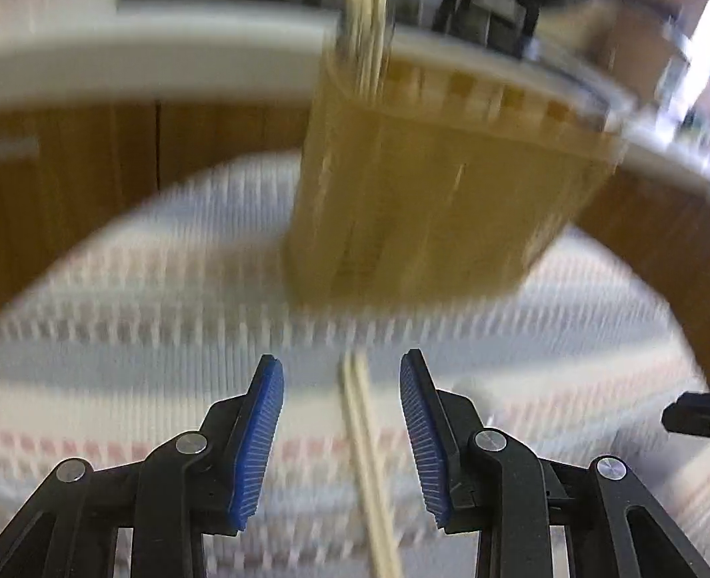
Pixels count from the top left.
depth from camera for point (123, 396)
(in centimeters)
19.0 cm
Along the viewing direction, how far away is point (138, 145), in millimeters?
292 mm
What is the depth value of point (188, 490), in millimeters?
66 mm
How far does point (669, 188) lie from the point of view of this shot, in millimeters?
637 mm
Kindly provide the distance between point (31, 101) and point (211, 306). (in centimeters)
21.4 cm
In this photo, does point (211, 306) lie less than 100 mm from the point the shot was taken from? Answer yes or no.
no
